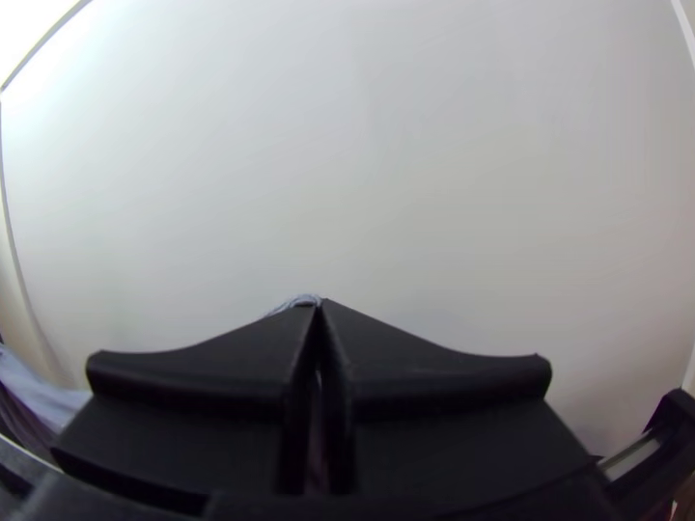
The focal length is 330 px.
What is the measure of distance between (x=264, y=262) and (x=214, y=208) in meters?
0.123

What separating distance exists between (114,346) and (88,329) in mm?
107

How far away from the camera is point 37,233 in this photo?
624 mm

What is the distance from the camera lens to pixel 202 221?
0.523 meters

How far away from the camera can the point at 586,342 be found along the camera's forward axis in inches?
18.71

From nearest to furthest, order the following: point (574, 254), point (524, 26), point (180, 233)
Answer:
point (524, 26), point (574, 254), point (180, 233)

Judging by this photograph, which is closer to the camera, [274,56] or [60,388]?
[274,56]

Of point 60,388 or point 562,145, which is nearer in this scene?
point 562,145

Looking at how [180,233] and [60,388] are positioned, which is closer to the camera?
[180,233]

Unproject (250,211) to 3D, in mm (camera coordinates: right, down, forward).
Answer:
(-153, -76, 504)

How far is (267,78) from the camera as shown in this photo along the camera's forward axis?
1.439 ft

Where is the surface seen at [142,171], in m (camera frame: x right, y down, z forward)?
(-0.382, -0.159, 0.517)

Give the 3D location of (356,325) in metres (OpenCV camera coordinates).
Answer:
(0.002, 0.015, 0.074)

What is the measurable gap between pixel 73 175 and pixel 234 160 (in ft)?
1.488

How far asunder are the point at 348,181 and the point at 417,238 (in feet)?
0.423

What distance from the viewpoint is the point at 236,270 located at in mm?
538

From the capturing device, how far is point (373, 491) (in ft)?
0.100

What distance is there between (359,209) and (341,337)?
0.421m

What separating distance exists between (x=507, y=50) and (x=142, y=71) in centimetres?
63.8

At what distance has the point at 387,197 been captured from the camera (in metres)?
0.465

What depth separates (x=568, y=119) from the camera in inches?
15.12

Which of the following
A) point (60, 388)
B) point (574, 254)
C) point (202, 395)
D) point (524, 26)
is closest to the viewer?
point (202, 395)

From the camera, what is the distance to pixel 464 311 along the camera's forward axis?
0.495m
